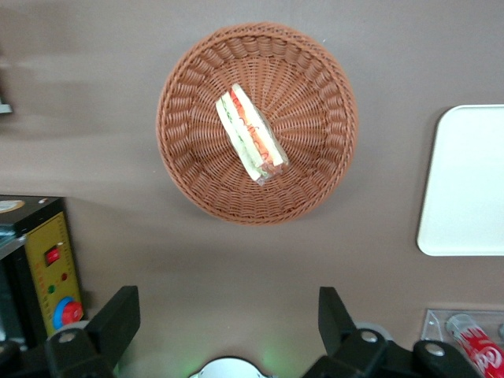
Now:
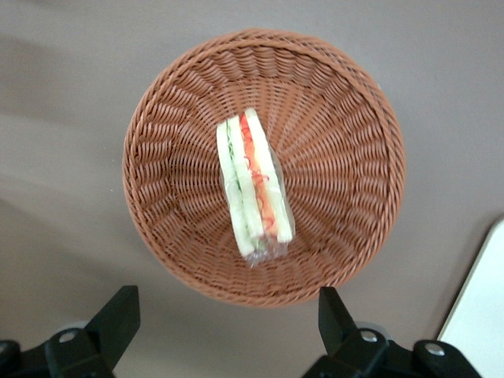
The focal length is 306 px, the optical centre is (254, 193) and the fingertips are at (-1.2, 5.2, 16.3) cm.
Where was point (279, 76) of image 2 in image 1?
[249, 55]
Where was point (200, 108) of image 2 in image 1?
[200, 94]
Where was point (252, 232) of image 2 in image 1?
[256, 164]
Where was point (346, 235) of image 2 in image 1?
[328, 156]
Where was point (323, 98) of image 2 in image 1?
[284, 62]
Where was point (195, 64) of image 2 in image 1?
[189, 64]
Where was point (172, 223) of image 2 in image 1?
[203, 181]
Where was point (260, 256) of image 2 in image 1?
[266, 178]
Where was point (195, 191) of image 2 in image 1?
[213, 155]
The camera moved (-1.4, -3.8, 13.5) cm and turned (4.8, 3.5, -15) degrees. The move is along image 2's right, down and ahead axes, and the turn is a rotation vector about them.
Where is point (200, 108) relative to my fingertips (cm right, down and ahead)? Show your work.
Match in image 1: (200, 94)
Lens distortion: small
Corrected for the turn = (200, 94) rotated by (-4.8, -3.5, 15) degrees = (206, 108)
Shift in x = 206 − 200 = 6 px, too small to triangulate
Estimated depth ≈ 34.6 cm
Right of the camera = (x − centre x) × depth ÷ focal length = (200 − 254) × 34.6 ÷ 306 = -6.1 cm
Down from the camera = (y − centre y) × depth ÷ focal length = (108 − 193) × 34.6 ÷ 306 = -9.6 cm
Offset = (right, down, depth) − fingertips = (-6.1, -9.6, 34.6) − (-1.2, 5.2, 16.3) = (-4.9, -14.8, 18.3) cm
Between the fingers? no
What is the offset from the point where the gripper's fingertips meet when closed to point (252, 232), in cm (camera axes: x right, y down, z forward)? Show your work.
Match in image 1: (256, 164)
Lens distortion: small
Corrected for the turn = (256, 164) rotated by (-4.8, -3.5, 15) degrees = (242, 188)
Shift in y = 188 − 232 = -44 px
Pixels from centre = 188 − 193 = -5 px
Depth = (focal length × move down − pixels from centre × move ahead) ÷ shift = (306 × (-3.8) − (-5) × 13.5) ÷ (-44) = (-1162.8 − (-67.5)) ÷ (-44) = -1095.3 ÷ (-44) = 24.9 cm
Right of the camera = (x − centre x) × depth ÷ focal length = (252 − 254) × 24.9 ÷ 306 = -0.2 cm
Down from the camera = (y − centre y) × depth ÷ focal length = (232 − 193) × 24.9 ÷ 306 = 3.2 cm
Offset = (right, down, depth) − fingertips = (-0.2, 3.2, 24.9) − (-1.2, 5.2, 16.3) = (1.0, -2.0, 8.6) cm
Between the fingers? no
